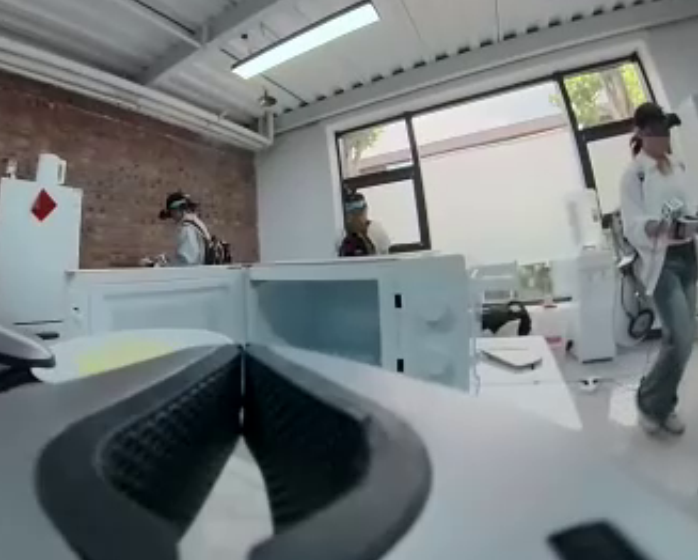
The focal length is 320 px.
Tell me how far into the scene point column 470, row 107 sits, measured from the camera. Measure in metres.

~2.863 m

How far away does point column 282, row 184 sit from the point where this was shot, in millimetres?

~3475 mm

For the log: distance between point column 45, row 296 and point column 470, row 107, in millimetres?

~3661 mm

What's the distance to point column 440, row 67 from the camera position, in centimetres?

~259.5 cm

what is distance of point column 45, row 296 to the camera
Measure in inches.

~48.4 in

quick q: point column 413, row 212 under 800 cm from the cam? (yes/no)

yes

